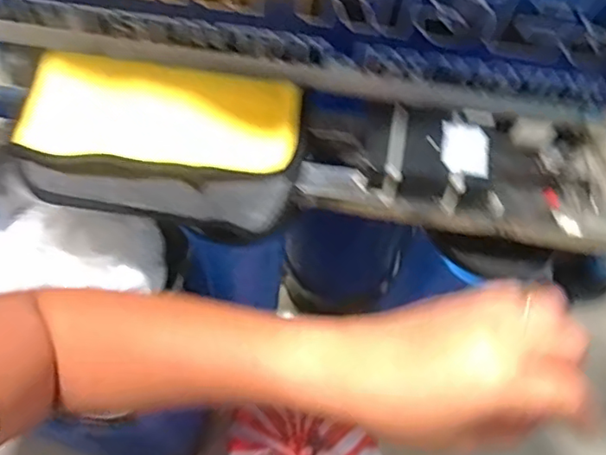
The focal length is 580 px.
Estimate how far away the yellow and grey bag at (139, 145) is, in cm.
48.9
